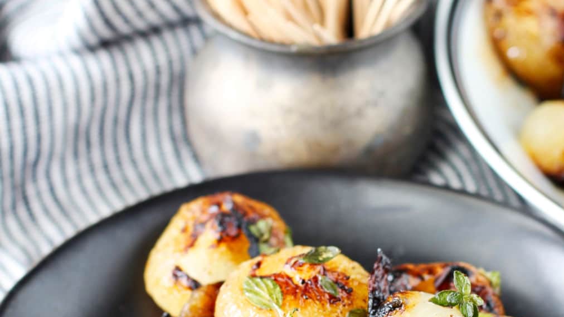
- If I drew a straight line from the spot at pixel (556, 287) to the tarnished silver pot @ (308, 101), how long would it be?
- The 3D distance between the spot at pixel (556, 287) and the tarnished silver pot @ (308, 101) comes to 8.3cm.
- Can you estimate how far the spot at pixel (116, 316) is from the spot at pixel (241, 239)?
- A string stretched from the spot at pixel (241, 239) to the spot at pixel (116, 316) would measure 3.6cm.
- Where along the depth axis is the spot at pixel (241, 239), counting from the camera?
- Looking through the camera, the spot at pixel (241, 239) is about 32.8cm away.
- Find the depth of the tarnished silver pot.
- The tarnished silver pot is at a depth of 37.1cm.
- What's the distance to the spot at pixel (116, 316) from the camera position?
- The spot at pixel (116, 316) appears at a camera distance of 33.6cm.
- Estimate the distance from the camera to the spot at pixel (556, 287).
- The distance from the camera to the spot at pixel (556, 287) comes out to 33.4cm.
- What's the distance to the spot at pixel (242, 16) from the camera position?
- Seen from the camera, the spot at pixel (242, 16) lies at a depth of 37.3cm.
